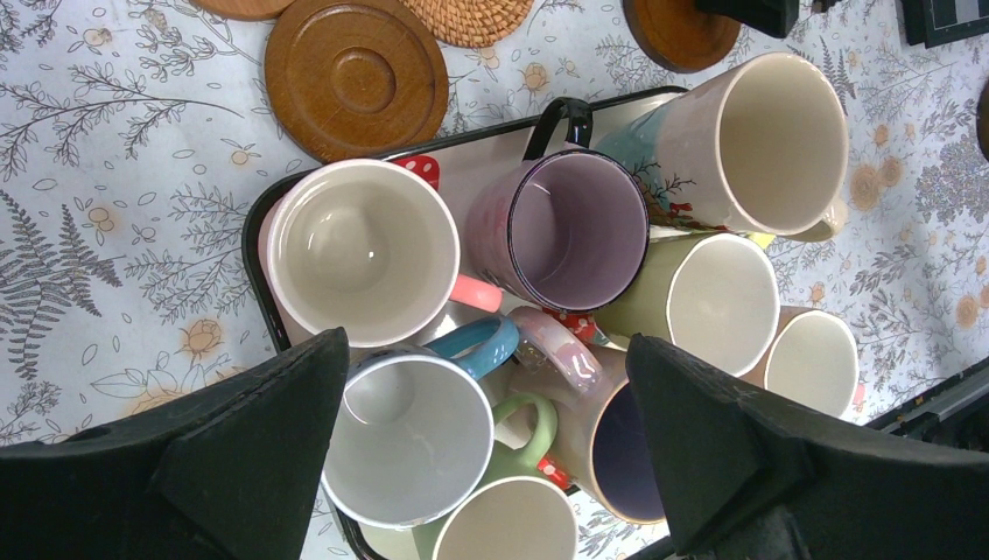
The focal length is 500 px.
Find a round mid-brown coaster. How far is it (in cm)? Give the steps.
Location: (355, 67)
Edge pixels: (266, 80), (447, 80)
Apparent size = 447 - 266 = 181 px
Physical size ≈ 10.8 cm
Depth = focal length * physical size / apparent size = 500 * 10.8 / 181 = 29.8 cm
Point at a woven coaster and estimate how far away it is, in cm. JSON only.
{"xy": [471, 23], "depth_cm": 33.2}
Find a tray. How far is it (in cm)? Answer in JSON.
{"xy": [478, 154], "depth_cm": 33.6}
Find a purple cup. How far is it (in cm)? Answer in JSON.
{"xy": [558, 221], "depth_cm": 35.5}
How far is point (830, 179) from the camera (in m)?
0.27
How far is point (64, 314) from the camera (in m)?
0.27
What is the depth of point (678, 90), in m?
0.39
